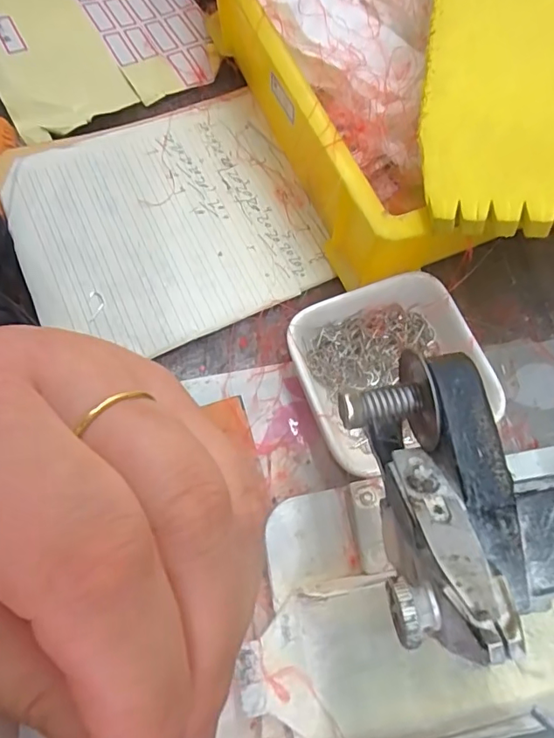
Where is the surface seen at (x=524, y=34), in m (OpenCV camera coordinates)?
(0.106, -0.144, 0.195)

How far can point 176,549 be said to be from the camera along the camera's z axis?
0.087 m

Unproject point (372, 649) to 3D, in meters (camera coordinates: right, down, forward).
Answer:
(0.036, 0.104, 0.203)

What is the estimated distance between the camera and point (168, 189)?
0.922 ft

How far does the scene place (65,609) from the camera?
0.246ft

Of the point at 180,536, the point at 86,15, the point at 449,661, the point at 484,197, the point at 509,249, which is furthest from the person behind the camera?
the point at 86,15

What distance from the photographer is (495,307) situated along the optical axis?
10.47 inches

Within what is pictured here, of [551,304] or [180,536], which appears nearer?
[180,536]

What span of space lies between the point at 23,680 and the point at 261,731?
0.488 feet

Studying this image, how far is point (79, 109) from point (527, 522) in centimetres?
32.6

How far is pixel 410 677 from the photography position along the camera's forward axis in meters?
0.200

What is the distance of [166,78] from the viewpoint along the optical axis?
1.009 feet

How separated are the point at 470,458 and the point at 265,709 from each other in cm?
13.9

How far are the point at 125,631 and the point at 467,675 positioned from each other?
16.8 centimetres

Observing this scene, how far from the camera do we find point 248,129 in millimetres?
293

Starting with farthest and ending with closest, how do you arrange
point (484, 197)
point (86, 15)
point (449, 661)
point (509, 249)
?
point (86, 15) > point (509, 249) > point (449, 661) > point (484, 197)

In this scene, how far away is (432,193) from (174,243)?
14.7 centimetres

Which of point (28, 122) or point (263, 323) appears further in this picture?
point (28, 122)

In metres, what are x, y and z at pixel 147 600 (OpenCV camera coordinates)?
(-0.019, 0.034, 0.080)

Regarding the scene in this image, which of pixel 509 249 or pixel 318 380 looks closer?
pixel 318 380

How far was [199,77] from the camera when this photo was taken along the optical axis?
311 mm

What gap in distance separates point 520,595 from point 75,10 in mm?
407

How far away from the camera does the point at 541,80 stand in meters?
0.188
